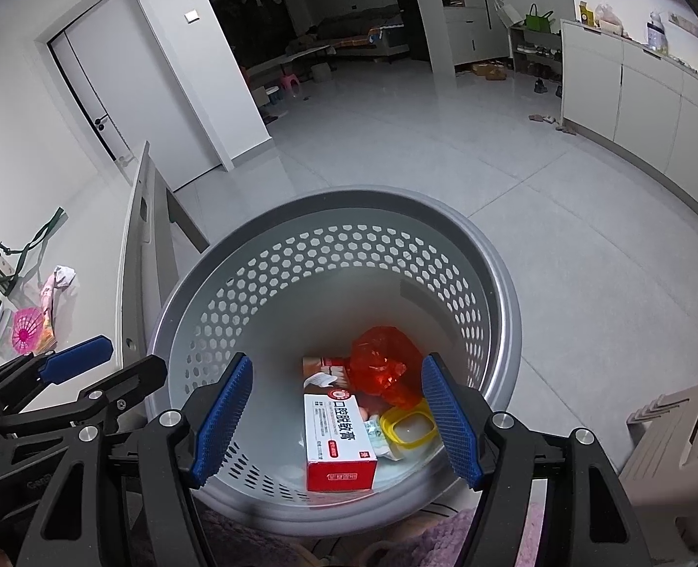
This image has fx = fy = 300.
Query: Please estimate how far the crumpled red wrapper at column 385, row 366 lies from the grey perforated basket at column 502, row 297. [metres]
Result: 0.195 metres
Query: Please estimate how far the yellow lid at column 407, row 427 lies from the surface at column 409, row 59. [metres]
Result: 4.673 metres
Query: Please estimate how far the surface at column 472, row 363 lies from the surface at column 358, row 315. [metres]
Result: 0.174 metres
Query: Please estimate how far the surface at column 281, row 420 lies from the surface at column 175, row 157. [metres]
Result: 2.547 metres
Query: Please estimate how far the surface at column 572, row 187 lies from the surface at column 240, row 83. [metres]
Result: 2.242 metres
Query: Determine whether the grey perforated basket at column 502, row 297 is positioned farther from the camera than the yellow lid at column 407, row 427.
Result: Nope
